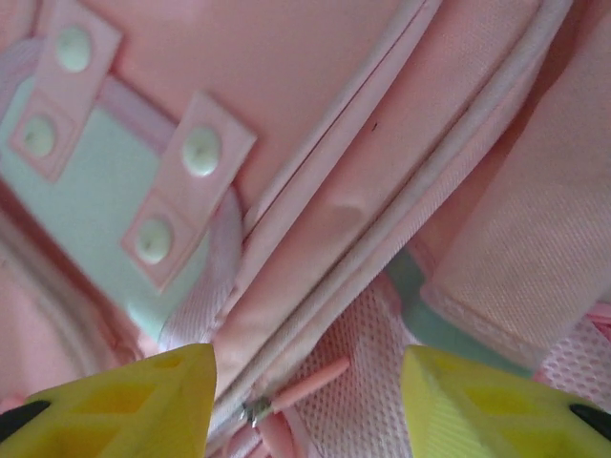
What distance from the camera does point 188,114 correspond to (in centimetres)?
10.6

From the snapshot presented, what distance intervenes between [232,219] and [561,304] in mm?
83

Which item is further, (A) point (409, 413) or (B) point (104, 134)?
(B) point (104, 134)

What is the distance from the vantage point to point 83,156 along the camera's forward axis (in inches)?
4.86

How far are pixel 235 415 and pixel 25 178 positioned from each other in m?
0.114

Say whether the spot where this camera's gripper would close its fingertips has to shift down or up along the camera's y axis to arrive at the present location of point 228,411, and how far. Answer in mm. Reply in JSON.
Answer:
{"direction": "down", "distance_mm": 32}

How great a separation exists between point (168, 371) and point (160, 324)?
0.157 feet

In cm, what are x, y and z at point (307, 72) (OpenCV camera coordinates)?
(0.1, -3.8, 9.2)

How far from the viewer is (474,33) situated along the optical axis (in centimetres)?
8.2

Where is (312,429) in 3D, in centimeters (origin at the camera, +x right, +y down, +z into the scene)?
(0.4, 7.2, 13.2)

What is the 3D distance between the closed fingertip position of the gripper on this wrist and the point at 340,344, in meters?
0.038

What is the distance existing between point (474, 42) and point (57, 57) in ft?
0.408

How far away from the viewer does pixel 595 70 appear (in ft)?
0.253

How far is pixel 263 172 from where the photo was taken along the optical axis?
0.100 metres

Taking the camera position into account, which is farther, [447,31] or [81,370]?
[81,370]

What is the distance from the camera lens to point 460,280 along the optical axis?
92 millimetres

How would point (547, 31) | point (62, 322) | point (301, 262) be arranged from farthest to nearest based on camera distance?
point (62, 322) > point (301, 262) > point (547, 31)

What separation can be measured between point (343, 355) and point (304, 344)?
0.019 m

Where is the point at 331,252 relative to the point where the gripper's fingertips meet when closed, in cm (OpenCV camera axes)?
(0.6, -2.7, 0.9)

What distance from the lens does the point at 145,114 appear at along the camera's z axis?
0.373 ft

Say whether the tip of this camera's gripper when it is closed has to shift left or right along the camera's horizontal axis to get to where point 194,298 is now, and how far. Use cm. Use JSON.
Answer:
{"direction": "left", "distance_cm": 3.4}

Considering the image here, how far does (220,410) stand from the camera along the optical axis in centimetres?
13.3

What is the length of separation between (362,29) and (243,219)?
2.20 inches

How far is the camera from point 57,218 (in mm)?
131

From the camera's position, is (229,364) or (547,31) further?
(229,364)

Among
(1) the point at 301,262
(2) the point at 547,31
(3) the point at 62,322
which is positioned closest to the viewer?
(2) the point at 547,31

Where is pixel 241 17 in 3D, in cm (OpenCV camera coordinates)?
(-1.6, -5.5, 9.7)
